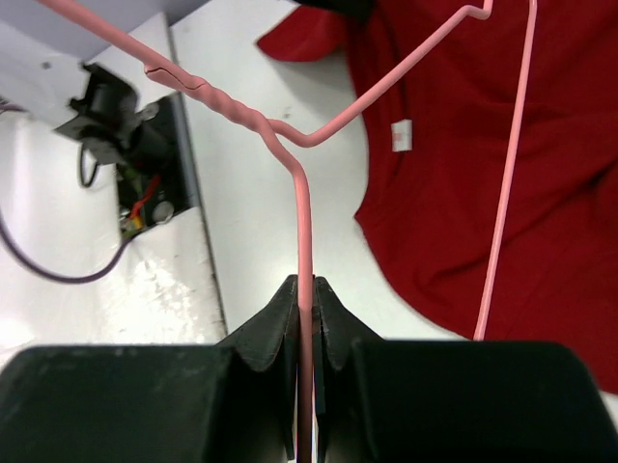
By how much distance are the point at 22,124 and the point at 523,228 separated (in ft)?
2.755

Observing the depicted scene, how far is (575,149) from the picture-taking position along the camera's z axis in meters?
0.319

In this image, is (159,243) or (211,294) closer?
(211,294)

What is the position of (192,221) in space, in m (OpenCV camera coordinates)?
(-0.141, -0.011, 0.475)

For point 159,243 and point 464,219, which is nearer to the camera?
point 464,219

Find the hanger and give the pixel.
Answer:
(302,212)

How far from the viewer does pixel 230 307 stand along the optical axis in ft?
1.376

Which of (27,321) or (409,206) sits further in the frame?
(27,321)

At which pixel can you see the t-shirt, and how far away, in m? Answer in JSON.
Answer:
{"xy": [463, 193], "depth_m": 0.351}

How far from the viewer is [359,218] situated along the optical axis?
38.9cm

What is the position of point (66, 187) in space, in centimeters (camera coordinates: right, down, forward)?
(-38.0, -6.7, 59.8)

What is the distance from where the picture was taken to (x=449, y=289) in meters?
0.333

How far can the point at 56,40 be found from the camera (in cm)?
62.3

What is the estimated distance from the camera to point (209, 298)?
43.2cm

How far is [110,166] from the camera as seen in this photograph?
0.570 m

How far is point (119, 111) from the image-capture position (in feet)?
1.379

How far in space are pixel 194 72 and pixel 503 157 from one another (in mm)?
442

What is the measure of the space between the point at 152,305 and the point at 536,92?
1.551 ft
